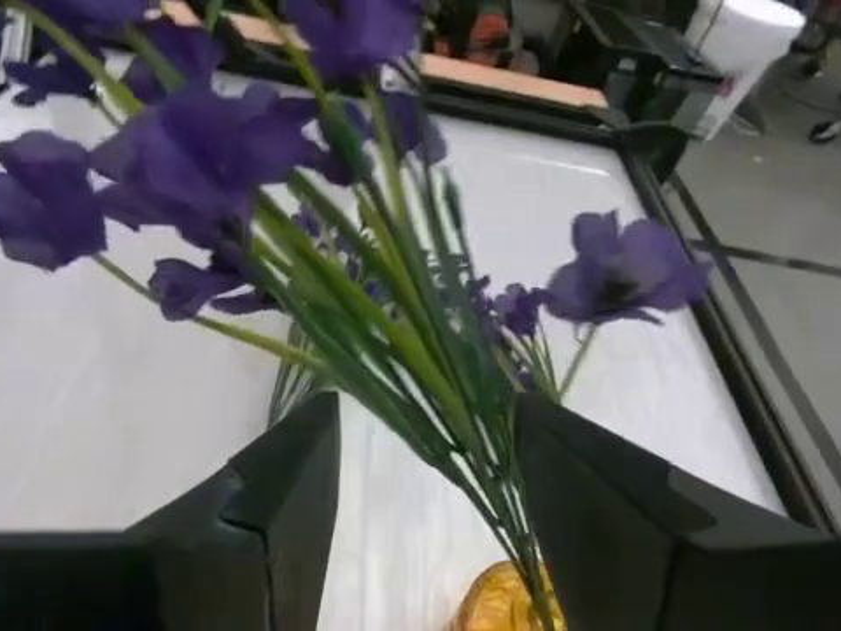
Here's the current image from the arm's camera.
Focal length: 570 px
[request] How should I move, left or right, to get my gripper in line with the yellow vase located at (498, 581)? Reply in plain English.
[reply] To grasp the yellow vase located at (498, 581), the jaws have to slide right.
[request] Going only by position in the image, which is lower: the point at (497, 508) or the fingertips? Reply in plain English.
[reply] The point at (497, 508) is lower in the image.
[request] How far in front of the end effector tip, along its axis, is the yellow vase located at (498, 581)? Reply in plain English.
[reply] Ignoring sideways offset, the yellow vase located at (498, 581) is ahead of the fingertips along the gripper's pointing direction by 10.4 cm.
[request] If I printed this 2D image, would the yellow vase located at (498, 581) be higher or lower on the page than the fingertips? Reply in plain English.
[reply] The yellow vase located at (498, 581) is lower in the 2D image.
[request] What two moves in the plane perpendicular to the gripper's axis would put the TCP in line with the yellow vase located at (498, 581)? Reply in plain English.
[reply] The alignment correction needed for the yellow vase located at (498, 581) in the tool frame is 4.6 cm right and 14.9 cm down.
